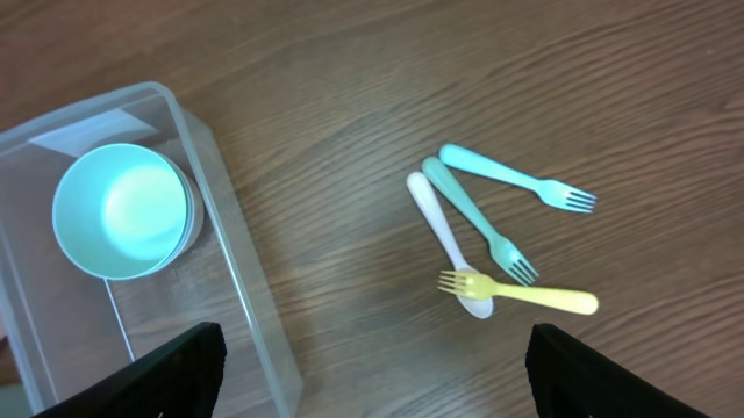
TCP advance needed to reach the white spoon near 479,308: 8.8 inches
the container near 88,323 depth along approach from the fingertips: 8.2 inches
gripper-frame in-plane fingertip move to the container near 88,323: left 10.7 inches, then down 7.1 inches
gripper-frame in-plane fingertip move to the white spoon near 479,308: right 4.2 inches, then down 6.8 inches
